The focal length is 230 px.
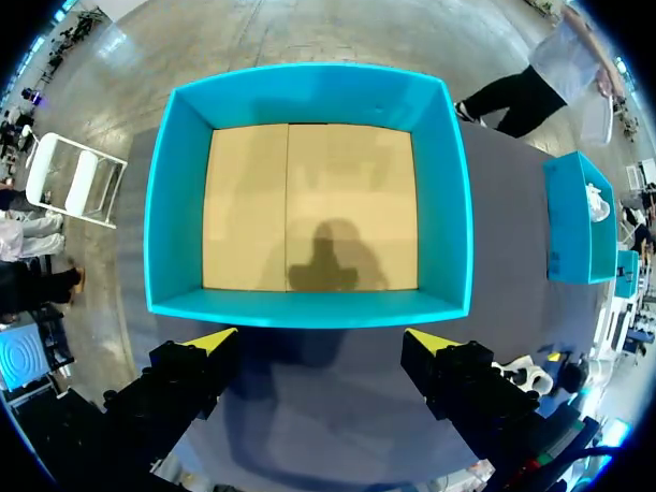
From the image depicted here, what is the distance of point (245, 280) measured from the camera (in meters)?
0.34

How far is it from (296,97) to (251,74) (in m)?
0.08

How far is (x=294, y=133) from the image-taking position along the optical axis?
0.34 meters

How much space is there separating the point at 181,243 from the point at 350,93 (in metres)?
0.32

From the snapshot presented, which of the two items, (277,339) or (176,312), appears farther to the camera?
(277,339)

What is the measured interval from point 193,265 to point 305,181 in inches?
8.77

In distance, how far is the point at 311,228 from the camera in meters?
0.34

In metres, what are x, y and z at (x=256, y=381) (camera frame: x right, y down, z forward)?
(-0.128, 0.244, 0.342)

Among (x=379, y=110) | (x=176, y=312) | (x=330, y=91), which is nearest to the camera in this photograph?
(x=176, y=312)

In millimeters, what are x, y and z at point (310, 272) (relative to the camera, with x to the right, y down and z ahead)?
(-26, 40, 343)

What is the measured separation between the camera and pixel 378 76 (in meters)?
0.23

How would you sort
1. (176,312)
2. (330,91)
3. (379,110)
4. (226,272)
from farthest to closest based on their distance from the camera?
(226,272) > (379,110) > (330,91) > (176,312)

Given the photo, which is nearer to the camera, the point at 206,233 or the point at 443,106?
the point at 443,106

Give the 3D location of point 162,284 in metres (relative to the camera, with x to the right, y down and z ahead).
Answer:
(-0.209, 0.048, 0.230)

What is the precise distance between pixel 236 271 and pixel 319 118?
0.28m

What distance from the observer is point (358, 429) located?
346 mm

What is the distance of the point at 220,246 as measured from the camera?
1.116 ft

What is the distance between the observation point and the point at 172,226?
0.26 metres

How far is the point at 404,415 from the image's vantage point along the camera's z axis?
349 millimetres

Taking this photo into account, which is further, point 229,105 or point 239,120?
point 239,120

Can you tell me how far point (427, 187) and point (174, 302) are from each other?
383 millimetres

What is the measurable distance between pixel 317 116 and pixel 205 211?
0.24 m

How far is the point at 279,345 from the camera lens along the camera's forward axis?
34.4cm
